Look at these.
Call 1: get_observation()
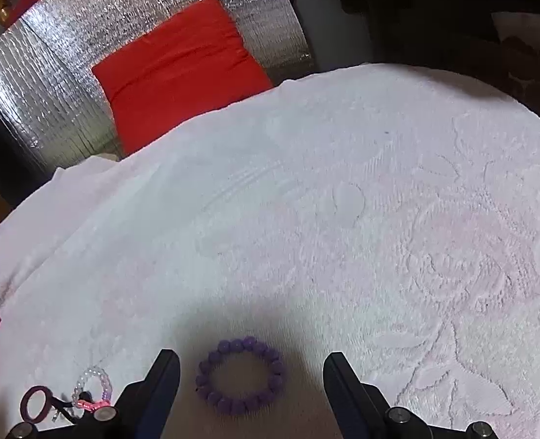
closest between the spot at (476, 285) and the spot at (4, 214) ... the spot at (476, 285)
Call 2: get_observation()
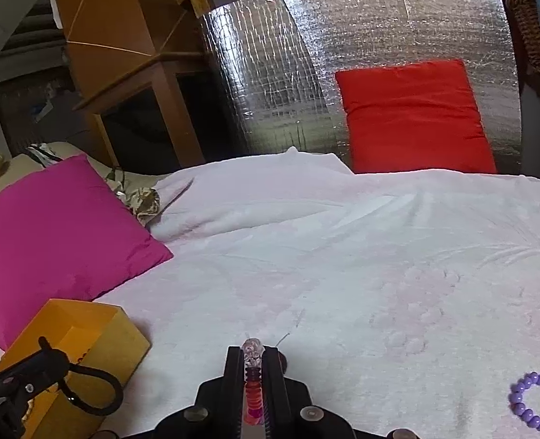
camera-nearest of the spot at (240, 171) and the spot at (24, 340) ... the spot at (24, 340)
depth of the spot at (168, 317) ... 0.352 meters
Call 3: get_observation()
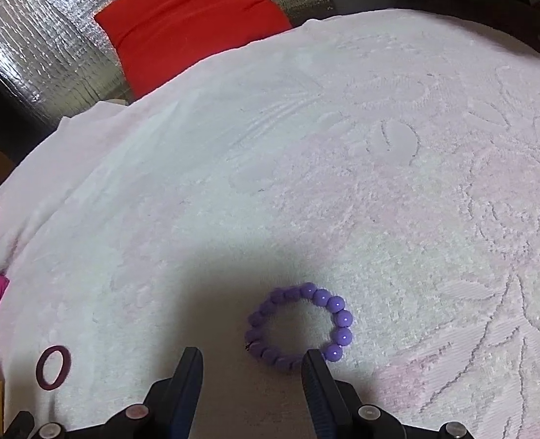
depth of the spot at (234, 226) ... 0.224 meters
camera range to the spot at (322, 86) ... 0.308 meters
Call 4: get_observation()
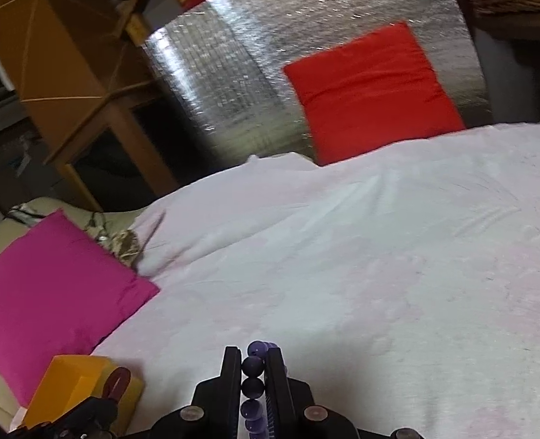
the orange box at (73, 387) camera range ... 0.363 meters
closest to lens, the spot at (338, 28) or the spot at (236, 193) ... the spot at (236, 193)
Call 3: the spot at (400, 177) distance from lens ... 0.198 meters
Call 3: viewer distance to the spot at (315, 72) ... 0.336 meters
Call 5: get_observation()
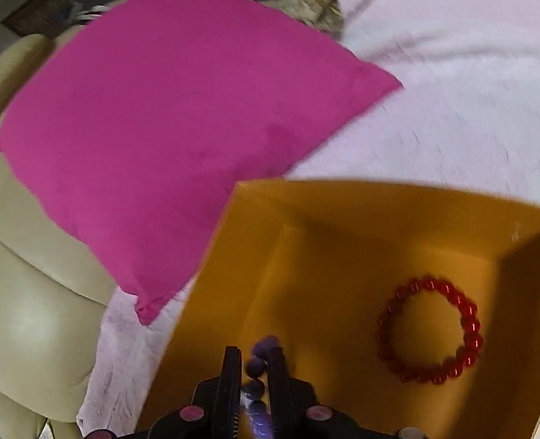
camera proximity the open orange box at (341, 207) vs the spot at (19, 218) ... the open orange box at (341, 207)
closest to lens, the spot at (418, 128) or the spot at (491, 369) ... the spot at (491, 369)
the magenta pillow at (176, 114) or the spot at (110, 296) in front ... the magenta pillow at (176, 114)
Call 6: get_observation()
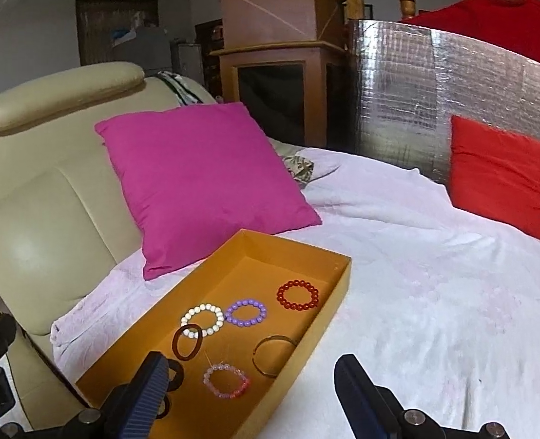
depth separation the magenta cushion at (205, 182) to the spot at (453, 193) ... 0.290 meters
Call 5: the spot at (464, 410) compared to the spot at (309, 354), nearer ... the spot at (464, 410)
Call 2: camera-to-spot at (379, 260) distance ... 0.352 meters
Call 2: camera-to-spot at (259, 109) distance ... 1.010 meters
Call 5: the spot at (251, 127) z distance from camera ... 0.257 meters
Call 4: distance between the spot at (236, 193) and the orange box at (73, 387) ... 0.489 meters
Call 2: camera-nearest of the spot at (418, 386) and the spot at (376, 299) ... the spot at (418, 386)
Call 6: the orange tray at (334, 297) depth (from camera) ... 0.381 meters
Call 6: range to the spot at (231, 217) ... 0.561 meters
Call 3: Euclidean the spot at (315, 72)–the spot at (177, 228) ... 0.249 meters
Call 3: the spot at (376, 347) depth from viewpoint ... 0.138 meters
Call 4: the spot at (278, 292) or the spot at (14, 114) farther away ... the spot at (14, 114)
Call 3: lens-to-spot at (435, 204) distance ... 0.178 meters
